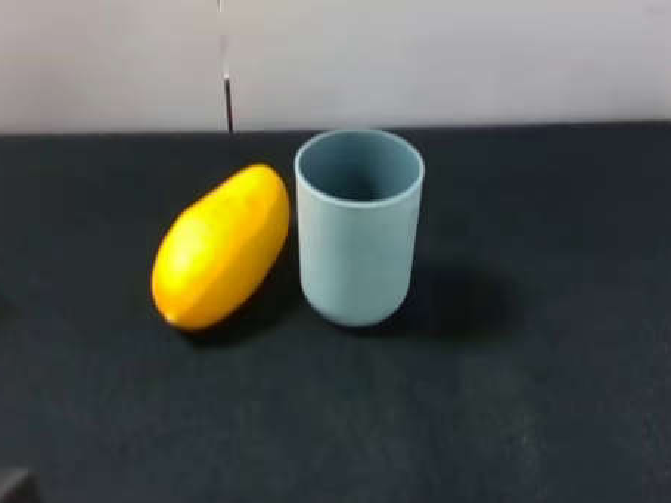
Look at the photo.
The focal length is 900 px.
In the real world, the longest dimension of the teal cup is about 11.6 cm.
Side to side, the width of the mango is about 6.2 cm.
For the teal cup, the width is 6.6 cm.
